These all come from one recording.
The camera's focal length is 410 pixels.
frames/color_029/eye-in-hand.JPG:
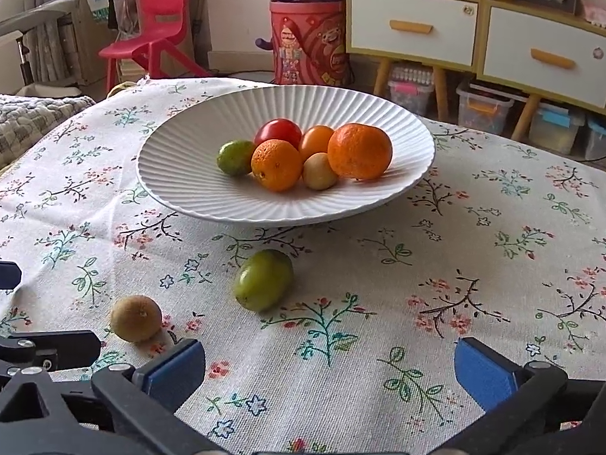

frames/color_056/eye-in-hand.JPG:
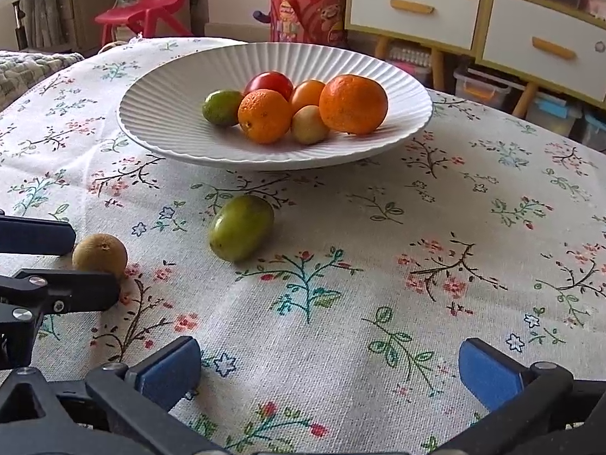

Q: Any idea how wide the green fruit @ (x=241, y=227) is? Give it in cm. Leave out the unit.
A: 3.5
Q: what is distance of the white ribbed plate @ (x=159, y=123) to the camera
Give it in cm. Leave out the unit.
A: 23.2
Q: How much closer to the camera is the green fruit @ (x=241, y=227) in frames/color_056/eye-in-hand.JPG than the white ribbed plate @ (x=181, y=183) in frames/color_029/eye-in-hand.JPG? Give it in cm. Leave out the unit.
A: 7.1
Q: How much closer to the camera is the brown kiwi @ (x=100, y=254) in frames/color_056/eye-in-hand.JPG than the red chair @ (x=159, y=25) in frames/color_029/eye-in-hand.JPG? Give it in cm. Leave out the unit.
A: 109.7
